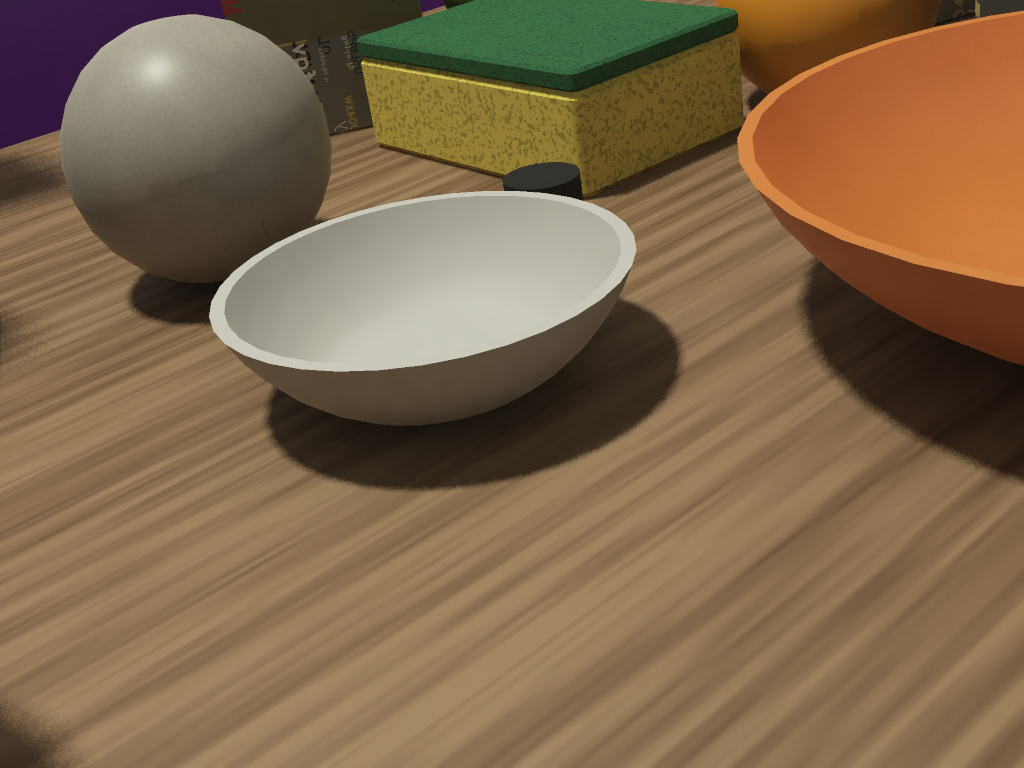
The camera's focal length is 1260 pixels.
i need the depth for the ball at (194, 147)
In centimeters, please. 28.9 cm
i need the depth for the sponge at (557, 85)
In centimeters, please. 33.5 cm
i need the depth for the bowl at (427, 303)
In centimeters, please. 28.6 cm
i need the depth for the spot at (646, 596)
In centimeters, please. 19.2 cm
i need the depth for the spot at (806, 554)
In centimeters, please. 19.6 cm
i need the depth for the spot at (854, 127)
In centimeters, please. 29.2 cm
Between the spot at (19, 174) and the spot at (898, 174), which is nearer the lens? the spot at (898, 174)
